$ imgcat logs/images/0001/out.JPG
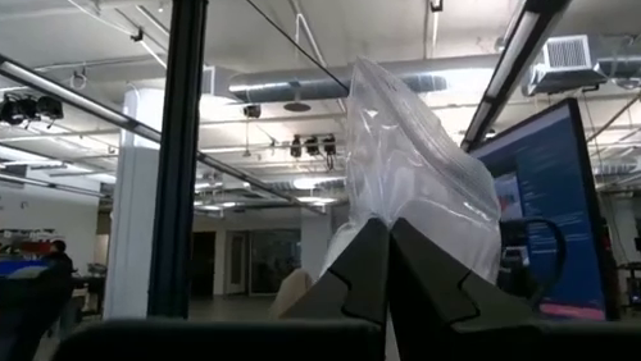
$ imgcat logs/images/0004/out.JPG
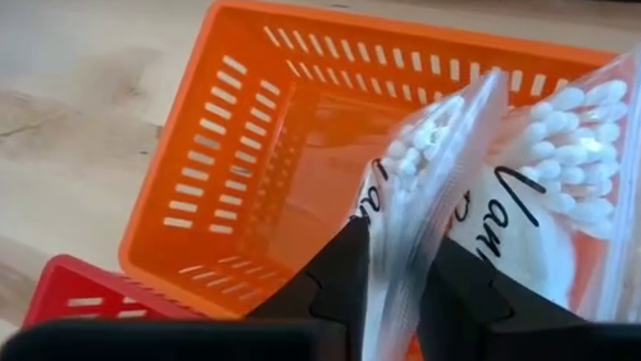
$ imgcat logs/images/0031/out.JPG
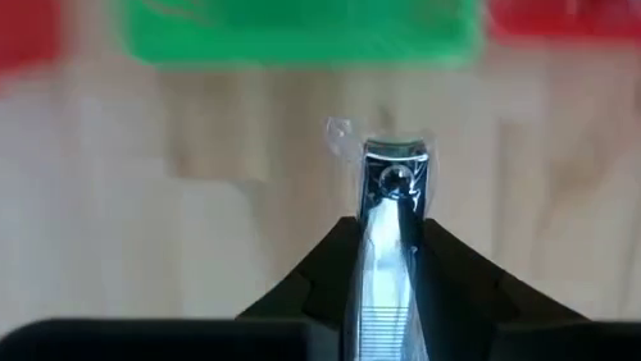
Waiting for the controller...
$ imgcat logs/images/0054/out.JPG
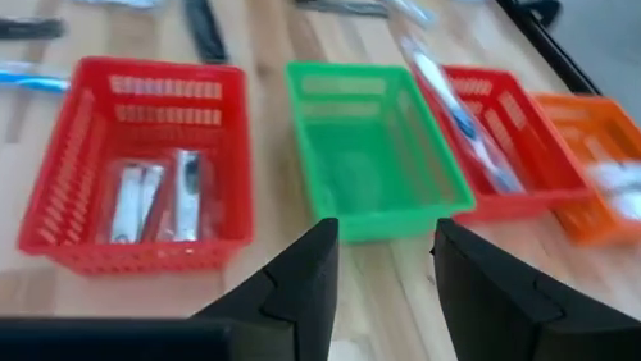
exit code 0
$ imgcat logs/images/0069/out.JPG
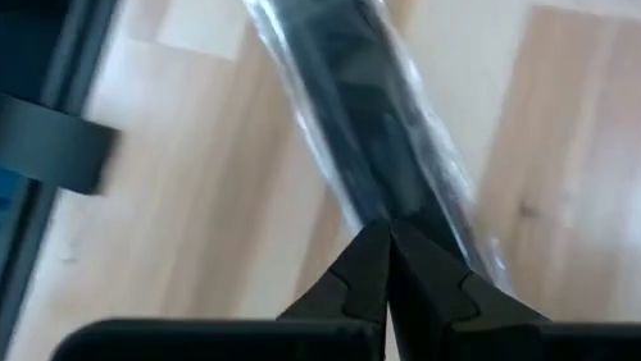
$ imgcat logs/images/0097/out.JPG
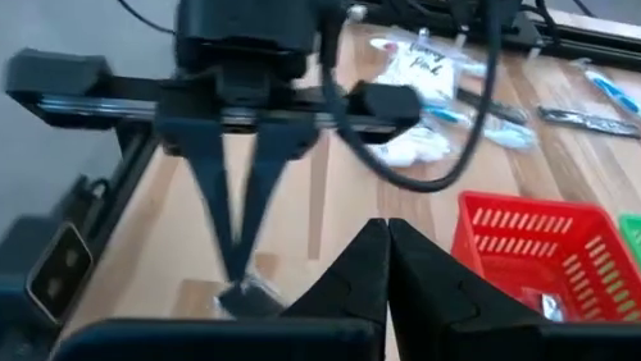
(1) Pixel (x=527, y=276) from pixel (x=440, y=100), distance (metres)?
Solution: Around 0.20 metres, point to point.
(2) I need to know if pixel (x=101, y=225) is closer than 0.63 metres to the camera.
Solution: Yes
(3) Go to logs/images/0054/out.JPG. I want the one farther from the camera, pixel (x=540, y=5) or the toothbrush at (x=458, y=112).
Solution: It would be pixel (x=540, y=5).
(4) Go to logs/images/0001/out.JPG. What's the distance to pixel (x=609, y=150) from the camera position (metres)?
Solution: Pixel (x=609, y=150) sits about 4.89 metres away.
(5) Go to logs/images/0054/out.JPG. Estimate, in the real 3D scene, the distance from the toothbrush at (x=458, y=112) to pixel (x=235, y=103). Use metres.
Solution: Roughly 0.19 metres in a straight line.
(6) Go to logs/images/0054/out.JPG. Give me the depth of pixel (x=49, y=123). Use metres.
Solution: Pixel (x=49, y=123) sits about 0.32 metres away.
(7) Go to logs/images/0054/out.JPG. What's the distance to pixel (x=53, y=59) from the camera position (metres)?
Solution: Its depth is about 0.36 metres.
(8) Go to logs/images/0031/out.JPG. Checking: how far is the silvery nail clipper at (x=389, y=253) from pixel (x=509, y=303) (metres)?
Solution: approx 0.04 metres
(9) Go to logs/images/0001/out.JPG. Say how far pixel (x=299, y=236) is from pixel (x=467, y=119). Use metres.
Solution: About 2.47 metres apart.
